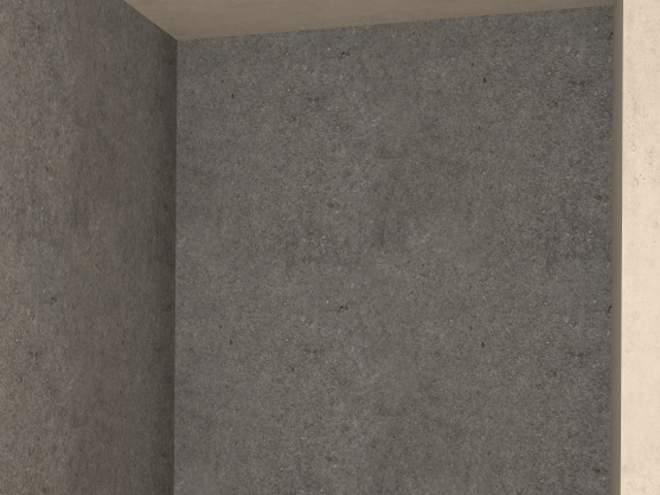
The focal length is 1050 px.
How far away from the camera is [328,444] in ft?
13.5

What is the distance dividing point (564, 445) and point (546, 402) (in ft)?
0.57

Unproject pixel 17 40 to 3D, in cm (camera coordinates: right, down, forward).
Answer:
(-92, -61, 308)

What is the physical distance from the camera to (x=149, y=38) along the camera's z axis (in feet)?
13.4

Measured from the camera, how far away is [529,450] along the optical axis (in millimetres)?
3942

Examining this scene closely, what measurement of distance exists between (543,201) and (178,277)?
147cm

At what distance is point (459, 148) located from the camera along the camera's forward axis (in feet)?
13.4

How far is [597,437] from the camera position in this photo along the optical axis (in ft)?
12.8

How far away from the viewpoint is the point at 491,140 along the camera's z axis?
4.07m

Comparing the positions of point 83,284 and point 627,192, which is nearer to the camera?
point 627,192

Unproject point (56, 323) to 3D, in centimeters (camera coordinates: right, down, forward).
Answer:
(-87, 24, 327)

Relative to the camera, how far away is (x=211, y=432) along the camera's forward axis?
166 inches

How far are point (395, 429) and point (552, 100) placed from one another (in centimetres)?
137

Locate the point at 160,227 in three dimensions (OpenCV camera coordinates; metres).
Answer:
(-0.67, -0.08, 4.16)

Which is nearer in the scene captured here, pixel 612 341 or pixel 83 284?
pixel 83 284

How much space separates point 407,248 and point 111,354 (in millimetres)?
1213

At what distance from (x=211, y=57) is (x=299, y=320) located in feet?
3.74

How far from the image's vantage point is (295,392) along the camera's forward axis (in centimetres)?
415

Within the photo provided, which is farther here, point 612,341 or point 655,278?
point 612,341

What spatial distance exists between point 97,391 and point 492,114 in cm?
180

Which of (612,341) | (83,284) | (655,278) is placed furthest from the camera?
(612,341)

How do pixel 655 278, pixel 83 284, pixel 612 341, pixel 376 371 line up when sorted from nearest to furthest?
pixel 655 278 < pixel 83 284 < pixel 612 341 < pixel 376 371

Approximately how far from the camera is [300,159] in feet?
13.9
